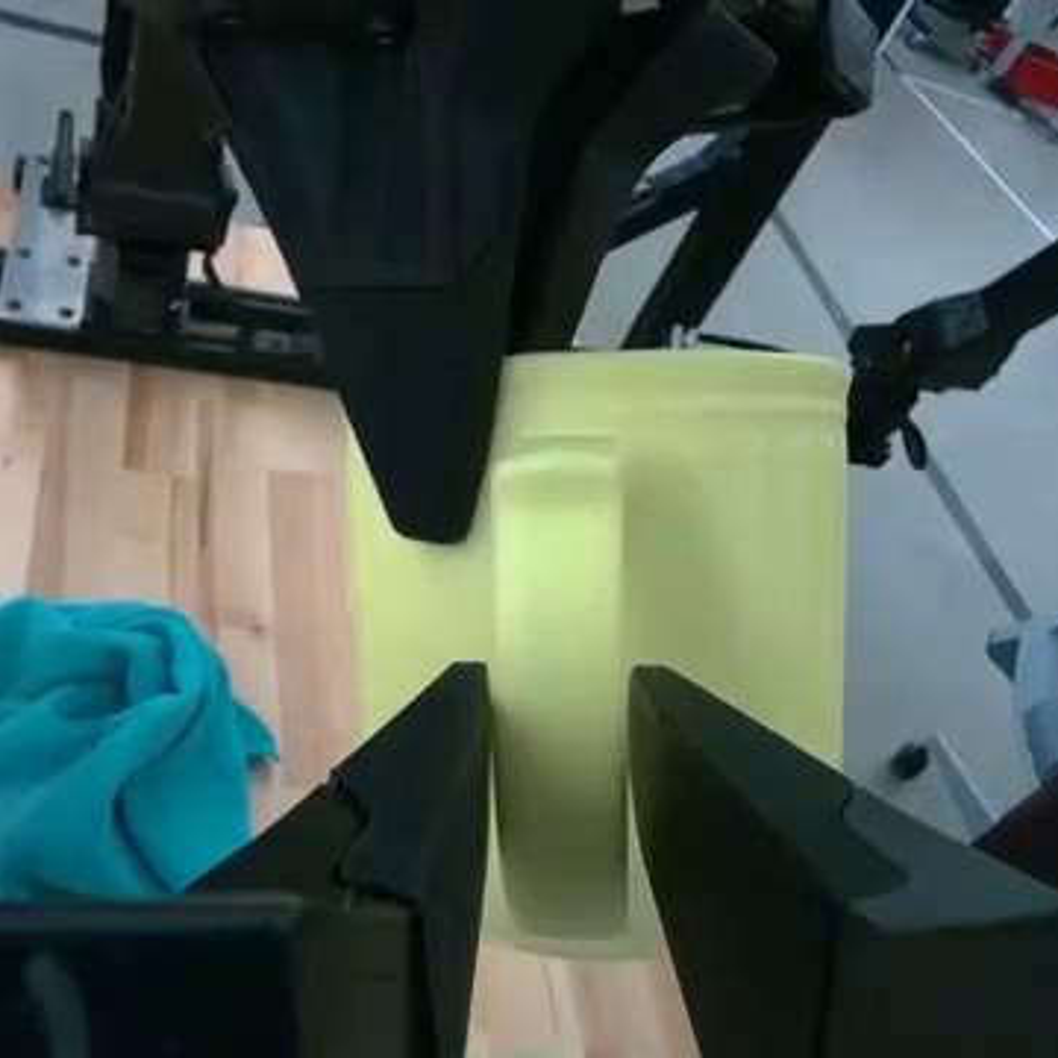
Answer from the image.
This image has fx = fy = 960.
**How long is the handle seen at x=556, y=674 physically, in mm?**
55

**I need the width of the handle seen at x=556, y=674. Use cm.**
1.4

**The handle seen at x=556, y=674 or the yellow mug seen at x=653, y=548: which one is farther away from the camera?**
yellow mug

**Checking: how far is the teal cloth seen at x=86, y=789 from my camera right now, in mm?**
385

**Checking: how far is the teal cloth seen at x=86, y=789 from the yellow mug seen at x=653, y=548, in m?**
0.332

